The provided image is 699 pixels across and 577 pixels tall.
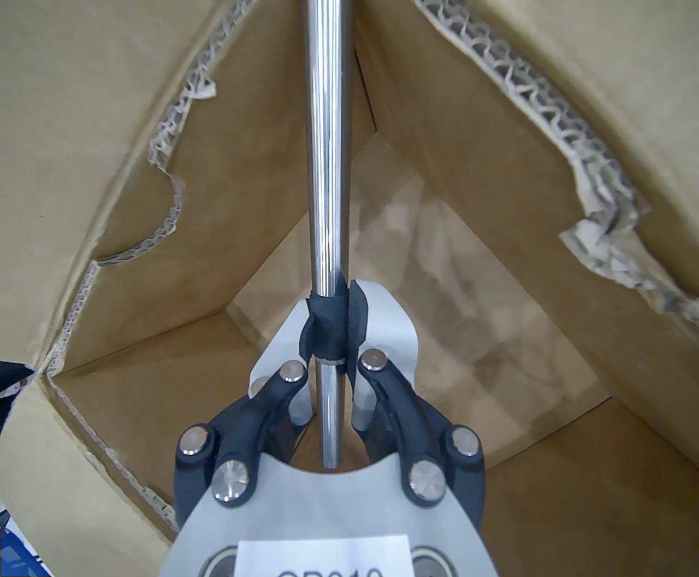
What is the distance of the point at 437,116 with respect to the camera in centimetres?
11.3

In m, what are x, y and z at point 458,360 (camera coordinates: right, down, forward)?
(0.098, 0.066, 0.226)

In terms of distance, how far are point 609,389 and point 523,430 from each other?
7.5cm

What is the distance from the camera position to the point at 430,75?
0.303 feet

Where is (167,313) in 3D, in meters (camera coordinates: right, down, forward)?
(-0.124, 0.021, 0.184)

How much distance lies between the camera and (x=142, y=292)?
0.144 m

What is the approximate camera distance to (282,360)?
92 millimetres

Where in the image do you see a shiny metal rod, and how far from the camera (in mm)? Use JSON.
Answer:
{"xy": [327, 164], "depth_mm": 89}

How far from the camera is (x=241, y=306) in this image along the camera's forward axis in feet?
0.863

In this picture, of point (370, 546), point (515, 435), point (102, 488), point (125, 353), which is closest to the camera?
point (370, 546)

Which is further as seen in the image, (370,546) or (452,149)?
(452,149)

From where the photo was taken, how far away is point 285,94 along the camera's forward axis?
11.5cm

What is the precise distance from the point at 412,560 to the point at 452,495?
0.015 m

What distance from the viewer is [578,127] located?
0.061 metres

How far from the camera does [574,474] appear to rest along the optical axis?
185 millimetres

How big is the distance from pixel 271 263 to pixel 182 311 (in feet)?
0.271

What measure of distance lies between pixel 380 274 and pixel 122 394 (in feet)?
0.627

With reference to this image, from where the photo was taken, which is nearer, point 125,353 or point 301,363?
point 301,363
